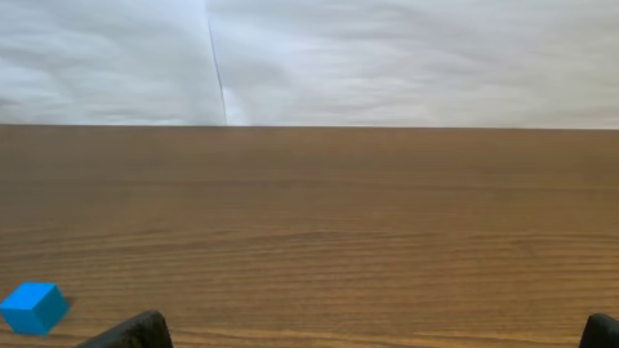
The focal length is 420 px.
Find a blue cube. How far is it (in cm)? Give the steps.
Position in the image: (31, 308)
Endpoints: (15, 288), (54, 326)
Span in the image = √((54 − 15)² + (326 − 288)²) = 54 px
Actual span ≈ 4.0 cm
Distance = focal length × actual span ÷ span in the image = 420 × 4.0 ÷ 54 = 31.1 cm
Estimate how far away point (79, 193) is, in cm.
47.7
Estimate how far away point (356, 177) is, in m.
0.509
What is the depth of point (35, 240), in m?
0.407
